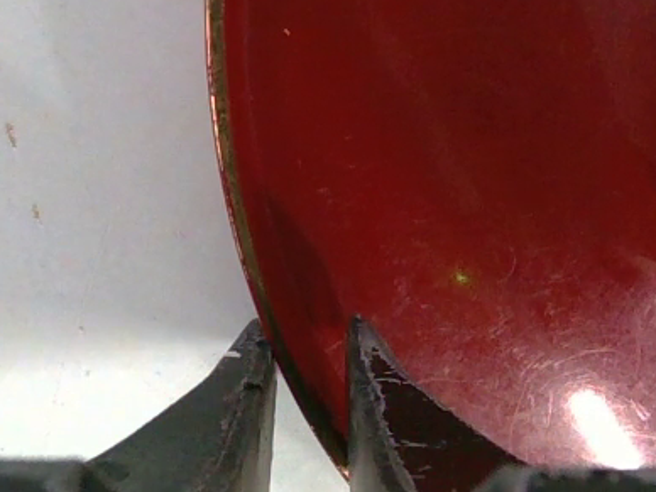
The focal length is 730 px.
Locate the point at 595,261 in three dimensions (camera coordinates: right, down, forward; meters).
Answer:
(0.062, 0.004, 0.168)

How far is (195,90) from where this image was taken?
0.137 meters

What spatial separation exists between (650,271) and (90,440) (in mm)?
133

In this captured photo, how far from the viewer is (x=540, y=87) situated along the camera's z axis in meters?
0.153

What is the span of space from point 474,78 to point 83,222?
0.268 feet

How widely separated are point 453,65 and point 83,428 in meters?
0.104

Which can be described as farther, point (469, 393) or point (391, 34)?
point (469, 393)

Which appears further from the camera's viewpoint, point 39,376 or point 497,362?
point 497,362

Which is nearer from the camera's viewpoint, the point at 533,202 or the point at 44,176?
the point at 44,176

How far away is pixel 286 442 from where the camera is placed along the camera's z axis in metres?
0.164

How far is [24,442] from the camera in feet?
0.470

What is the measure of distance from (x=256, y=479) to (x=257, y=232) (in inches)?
2.12

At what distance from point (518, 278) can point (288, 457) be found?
66 millimetres

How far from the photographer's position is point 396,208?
0.149 m

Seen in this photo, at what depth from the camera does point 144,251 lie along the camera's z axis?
5.56 inches

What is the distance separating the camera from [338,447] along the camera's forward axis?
0.148 m

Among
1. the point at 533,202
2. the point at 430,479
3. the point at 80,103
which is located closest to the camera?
the point at 430,479

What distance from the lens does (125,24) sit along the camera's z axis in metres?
0.130

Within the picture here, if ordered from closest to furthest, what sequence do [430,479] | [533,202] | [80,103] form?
1. [430,479]
2. [80,103]
3. [533,202]

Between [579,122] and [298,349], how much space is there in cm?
7.8

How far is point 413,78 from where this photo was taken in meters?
0.143

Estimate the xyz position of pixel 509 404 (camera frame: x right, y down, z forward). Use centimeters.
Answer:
(4.2, 3.7, 17.0)

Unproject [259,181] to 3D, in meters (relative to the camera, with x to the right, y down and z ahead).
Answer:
(-0.013, -0.012, 0.136)
